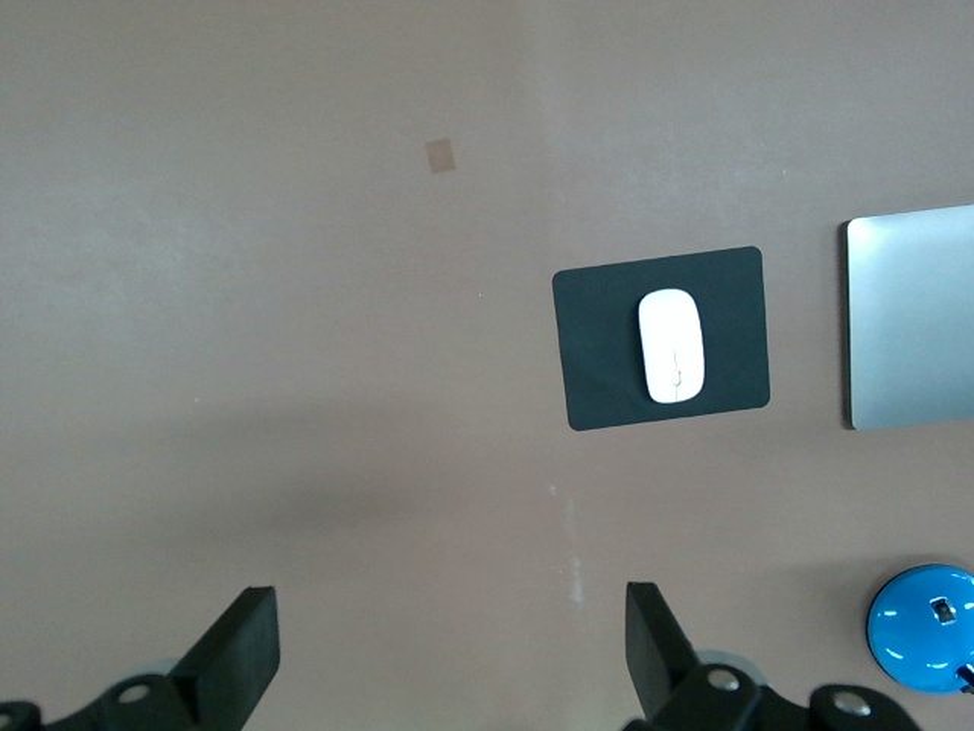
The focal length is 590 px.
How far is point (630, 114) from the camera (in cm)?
54.9
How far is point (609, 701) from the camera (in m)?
0.664
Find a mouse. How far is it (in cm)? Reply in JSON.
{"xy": [671, 334], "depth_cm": 57.8}
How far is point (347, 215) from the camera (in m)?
0.567
